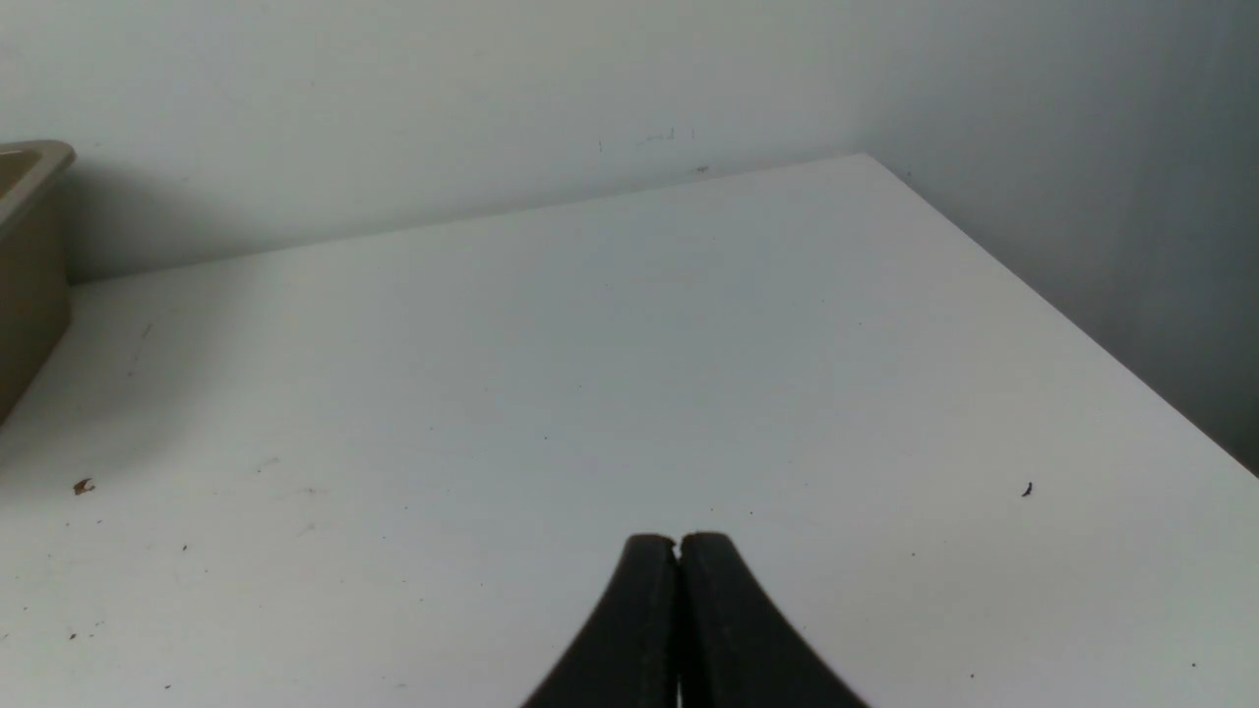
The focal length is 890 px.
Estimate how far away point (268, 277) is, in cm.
52.5
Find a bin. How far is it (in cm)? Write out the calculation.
Position in the image: (25, 265)
Endpoints: (37, 141), (37, 372)
Span in the image = 372 - 141 = 231 px
True span ≈ 12.0 cm
Distance = focal length · true span / span in the image = 890 · 12.0 / 231 = 46.2 cm
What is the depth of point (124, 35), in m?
0.474
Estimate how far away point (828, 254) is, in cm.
49.9
